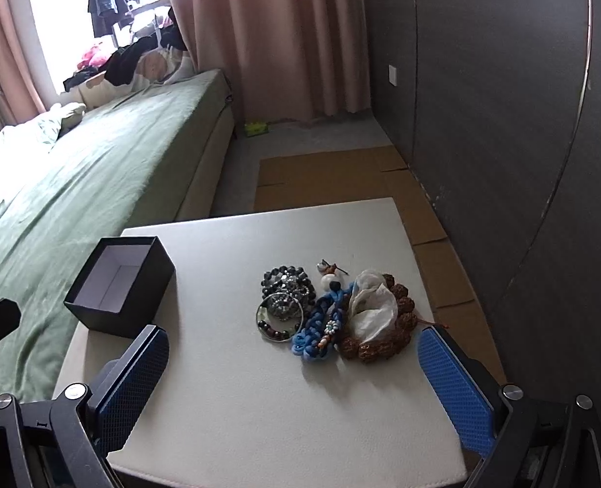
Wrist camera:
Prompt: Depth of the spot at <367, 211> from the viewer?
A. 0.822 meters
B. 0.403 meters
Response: B. 0.403 meters

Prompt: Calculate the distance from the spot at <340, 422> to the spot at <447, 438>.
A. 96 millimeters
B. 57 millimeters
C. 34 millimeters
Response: A. 96 millimeters

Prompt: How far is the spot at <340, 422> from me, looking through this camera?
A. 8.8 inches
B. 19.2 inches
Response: A. 8.8 inches

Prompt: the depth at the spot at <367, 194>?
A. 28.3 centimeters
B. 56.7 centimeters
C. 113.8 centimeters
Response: C. 113.8 centimeters

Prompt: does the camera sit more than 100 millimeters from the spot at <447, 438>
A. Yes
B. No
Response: A. Yes

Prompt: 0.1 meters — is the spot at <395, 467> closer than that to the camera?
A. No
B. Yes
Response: A. No

